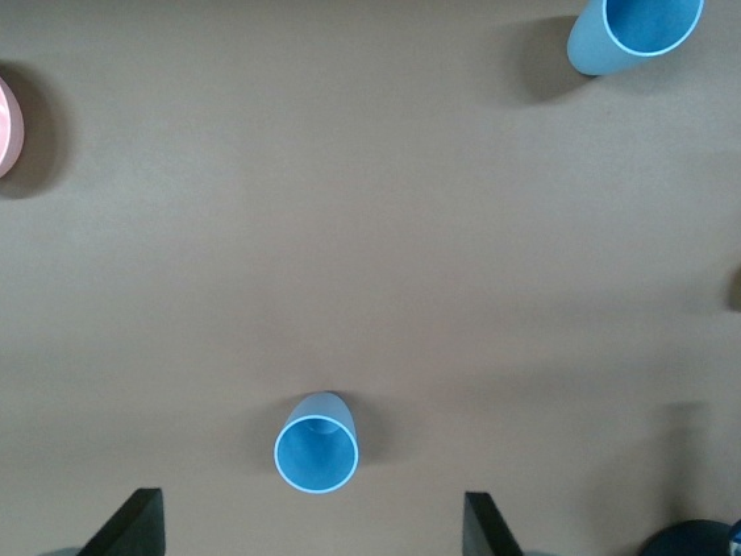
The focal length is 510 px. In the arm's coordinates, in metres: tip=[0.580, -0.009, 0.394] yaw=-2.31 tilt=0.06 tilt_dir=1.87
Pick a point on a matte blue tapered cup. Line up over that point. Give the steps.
Matte blue tapered cup: at (616, 49)
Where the gripper would land: (348, 314)
Error right in the image ≈ 0.224 m
Error up in the image ≈ 0.234 m
Image right, in the arm's axes = (cos(yaw), sin(yaw)) = (cos(-2.31), sin(-2.31)) = (-0.674, -0.739)
Image up, in the arm's axes = (-sin(yaw), cos(yaw)) = (0.739, -0.674)
Move = error right · image right + error up · image up = 0.224 · (-0.674, -0.739) + 0.234 · (0.739, -0.674) = (0.022, -0.323) m
New position = tip + move = (0.580, -0.009) + (0.022, -0.323) = (0.602, -0.332) m
Length of the move = √(0.022² + (-0.323)²) = 0.324 m
Lined up before the move (within 0.02 m)? 0.324 ≥ 0.02, so no
